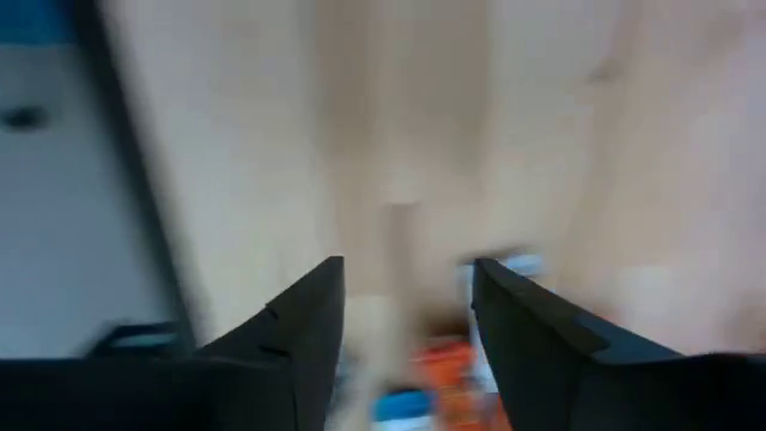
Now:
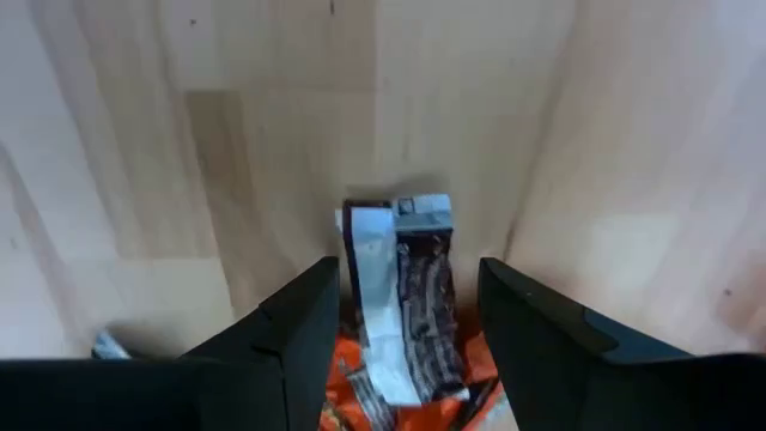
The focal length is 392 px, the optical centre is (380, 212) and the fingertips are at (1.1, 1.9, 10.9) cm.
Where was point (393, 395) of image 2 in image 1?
[492, 387]
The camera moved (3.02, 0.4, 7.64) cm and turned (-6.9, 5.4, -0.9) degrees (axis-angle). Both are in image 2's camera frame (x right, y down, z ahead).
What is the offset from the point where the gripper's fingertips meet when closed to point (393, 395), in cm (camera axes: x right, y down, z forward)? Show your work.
Same point in image 1: (492, 387)
Lens distortion: small
With the camera's turn undone = (492, 387) rotated by (6.9, -5.4, 0.9) degrees = (447, 331)
Parallax in y = 331 - 395 = -64 px
Pixels from centre = 331 - 212 = 119 px
Depth = (focal length * move down - pixels from centre * move ahead) / parallax = (392 * 0.4 - 119 * 7.64) / (-64) = (156.8 - 909.16) / (-64) = -752.36 / (-64) = 11.8 cm
Right of the camera = (x - centre x) * depth / focal length = (393 - 380) * 11.8 / 392 = 0.4 cm
Down from the camera = (y - centre y) * depth / focal length = (395 - 212) * 11.8 / 392 = 5.5 cm
Offset = (right, down, depth) - fingertips = (0.4, 5.5, 11.8) - (1.1, 1.9, 10.9) = (-0.7, 3.6, 0.9) cm
Between the fingers? no
